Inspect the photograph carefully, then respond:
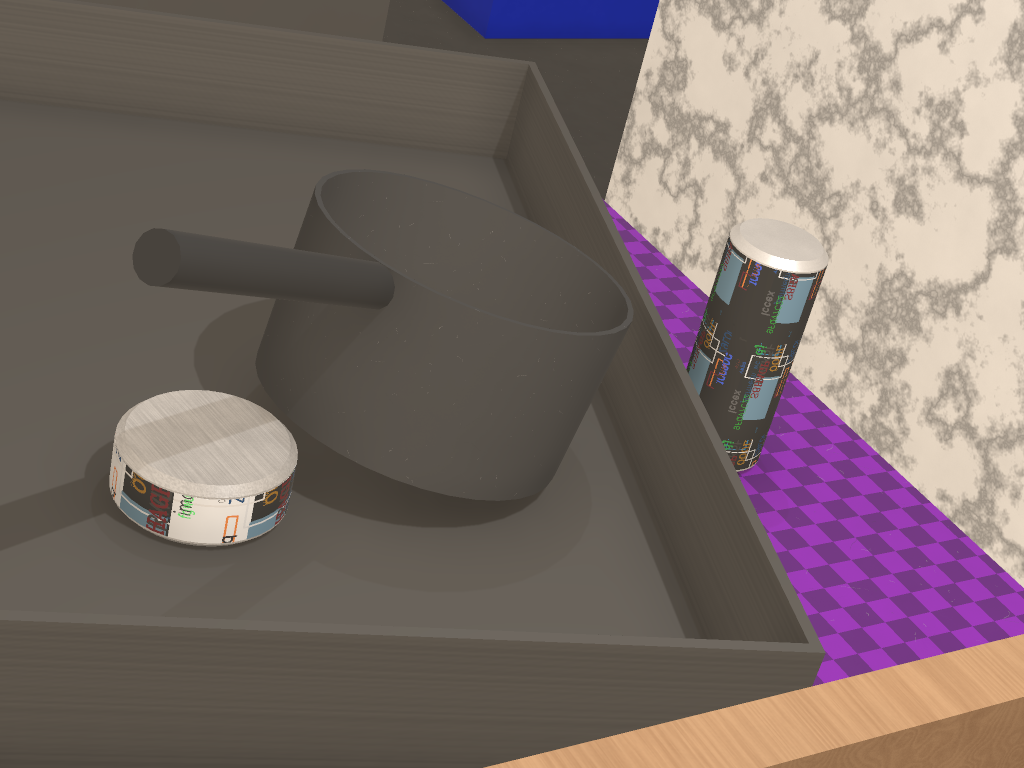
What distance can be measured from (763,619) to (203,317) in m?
0.375

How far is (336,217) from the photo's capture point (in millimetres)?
925

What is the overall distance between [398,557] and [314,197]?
0.583 feet

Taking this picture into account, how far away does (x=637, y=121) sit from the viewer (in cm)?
152.2

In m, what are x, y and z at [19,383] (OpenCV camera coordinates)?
(-0.247, 0.000, 0.898)

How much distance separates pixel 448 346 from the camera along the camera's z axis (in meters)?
0.816

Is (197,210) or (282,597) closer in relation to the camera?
(282,597)

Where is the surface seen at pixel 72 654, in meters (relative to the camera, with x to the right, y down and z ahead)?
(-0.163, 0.100, 0.661)

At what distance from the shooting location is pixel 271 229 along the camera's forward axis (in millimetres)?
1092

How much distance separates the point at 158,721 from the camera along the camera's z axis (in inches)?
27.06

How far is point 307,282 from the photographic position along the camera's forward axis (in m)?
0.744

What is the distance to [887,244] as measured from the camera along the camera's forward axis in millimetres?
1280

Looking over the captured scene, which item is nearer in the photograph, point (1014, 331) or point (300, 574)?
point (300, 574)

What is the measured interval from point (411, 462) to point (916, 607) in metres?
0.273

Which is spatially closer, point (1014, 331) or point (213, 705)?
point (213, 705)

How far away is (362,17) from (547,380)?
73.5 cm

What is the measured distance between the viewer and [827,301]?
4.399ft
